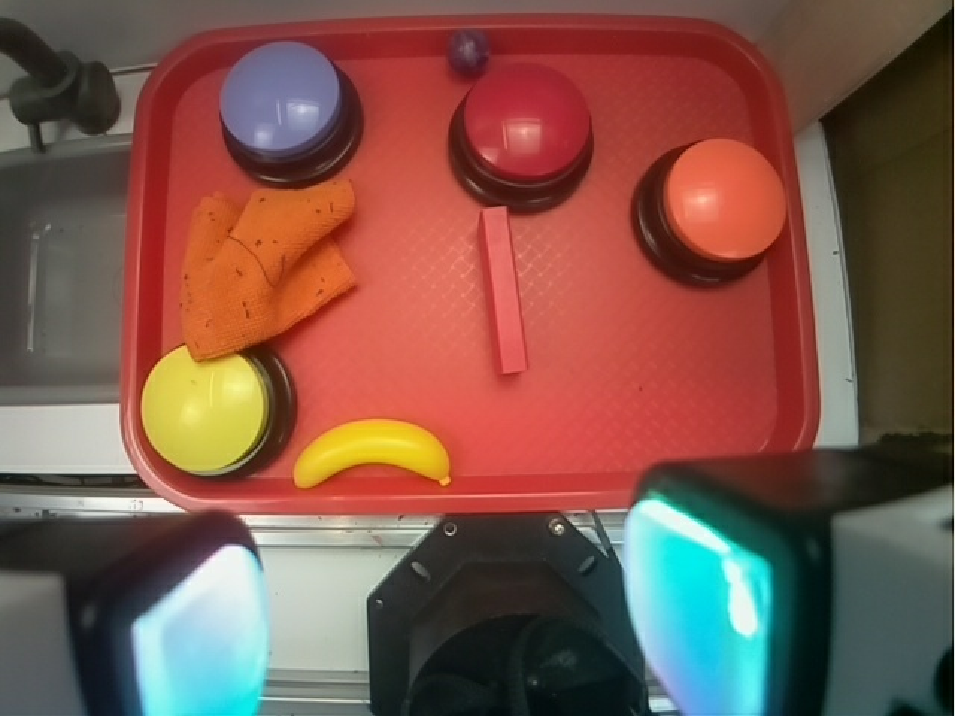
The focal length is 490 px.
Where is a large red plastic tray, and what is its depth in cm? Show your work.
Location: (654, 369)
Opposite edges: (127, 270), (806, 258)
Apparent span = sqrt((806 - 127)**2 + (270 - 258)**2) = 679 px
Actual span ~ 43.2 cm
Depth = focal length * actual span / apparent span = 490 * 43.2 / 679 = 31.2 cm
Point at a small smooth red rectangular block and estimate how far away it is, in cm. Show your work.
Location: (502, 290)
Opposite edges: (491, 207), (513, 371)
Apparent span = sqrt((513 - 491)**2 + (371 - 207)**2) = 165 px
Actual span ~ 10.1 cm
Depth = focal length * actual span / apparent span = 490 * 10.1 / 165 = 30.0 cm
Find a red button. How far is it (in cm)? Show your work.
Location: (525, 112)
Opposite edges: (464, 122), (590, 122)
Apparent span = 590 - 464 = 126 px
Actual span ~ 7.6 cm
Depth = focal length * actual span / apparent span = 490 * 7.6 / 126 = 29.6 cm
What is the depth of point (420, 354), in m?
0.31
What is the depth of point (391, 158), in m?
0.32
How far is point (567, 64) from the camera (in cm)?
32.4
